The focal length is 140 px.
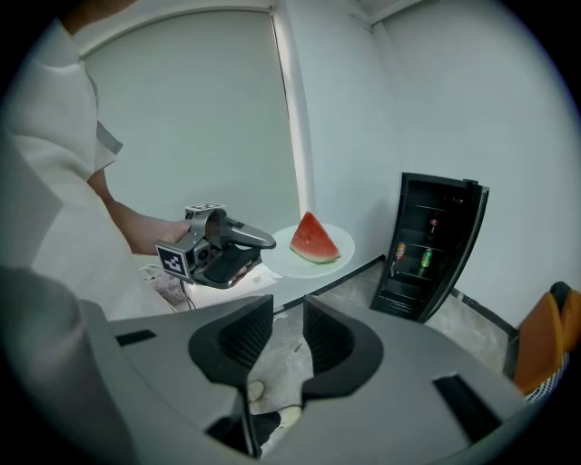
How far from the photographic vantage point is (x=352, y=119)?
73.3 centimetres

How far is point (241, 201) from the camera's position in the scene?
0.81m

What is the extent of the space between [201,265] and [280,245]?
0.13 meters

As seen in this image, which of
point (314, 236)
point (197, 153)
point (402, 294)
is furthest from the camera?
point (402, 294)

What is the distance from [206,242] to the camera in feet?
0.59

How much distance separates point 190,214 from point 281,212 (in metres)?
0.73

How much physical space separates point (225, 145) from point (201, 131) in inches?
6.55

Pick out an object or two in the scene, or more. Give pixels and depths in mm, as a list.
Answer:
- plate (338, 260): 174 mm

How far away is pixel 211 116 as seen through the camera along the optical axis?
0.57 m

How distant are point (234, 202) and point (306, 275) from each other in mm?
758

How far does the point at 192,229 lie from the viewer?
18.4 cm

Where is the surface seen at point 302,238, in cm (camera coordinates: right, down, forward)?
(1.7, 1.1, 19.6)

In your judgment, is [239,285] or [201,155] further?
[239,285]

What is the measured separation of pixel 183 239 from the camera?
169 mm

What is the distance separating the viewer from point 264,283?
912 mm

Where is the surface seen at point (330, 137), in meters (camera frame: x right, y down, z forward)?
(0.242, -0.564, 0.718)

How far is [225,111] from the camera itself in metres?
0.59

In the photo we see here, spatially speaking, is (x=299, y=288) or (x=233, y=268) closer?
(x=233, y=268)
